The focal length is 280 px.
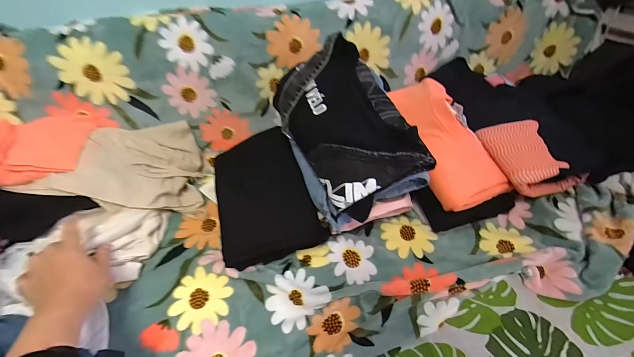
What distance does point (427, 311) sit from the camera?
462mm

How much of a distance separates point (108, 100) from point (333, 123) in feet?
1.601

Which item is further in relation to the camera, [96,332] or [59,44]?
[59,44]

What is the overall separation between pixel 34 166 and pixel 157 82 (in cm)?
25.9

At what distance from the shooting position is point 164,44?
564mm

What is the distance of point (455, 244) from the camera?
0.511m

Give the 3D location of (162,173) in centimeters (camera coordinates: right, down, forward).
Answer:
(-32.8, -1.2, 58.8)

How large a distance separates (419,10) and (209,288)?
73.5cm

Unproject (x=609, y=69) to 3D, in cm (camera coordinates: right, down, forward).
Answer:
(75.1, -28.0, 71.4)

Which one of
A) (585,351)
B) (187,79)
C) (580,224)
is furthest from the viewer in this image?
(187,79)

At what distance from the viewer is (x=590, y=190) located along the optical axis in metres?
0.535

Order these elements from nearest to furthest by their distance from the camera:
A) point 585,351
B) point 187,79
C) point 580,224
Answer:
point 585,351, point 580,224, point 187,79

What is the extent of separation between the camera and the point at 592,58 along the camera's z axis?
2.475 feet

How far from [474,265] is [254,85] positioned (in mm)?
577

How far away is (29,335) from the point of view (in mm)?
288

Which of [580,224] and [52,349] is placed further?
[580,224]

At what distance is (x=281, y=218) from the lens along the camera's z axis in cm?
46.6

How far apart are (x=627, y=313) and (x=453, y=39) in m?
0.621

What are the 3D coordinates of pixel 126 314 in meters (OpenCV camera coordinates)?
(-0.295, 0.210, 0.429)

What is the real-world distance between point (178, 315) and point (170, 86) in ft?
1.487

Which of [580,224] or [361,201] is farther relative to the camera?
[580,224]

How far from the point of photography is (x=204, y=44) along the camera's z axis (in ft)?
1.884

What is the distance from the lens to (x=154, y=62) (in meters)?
0.568
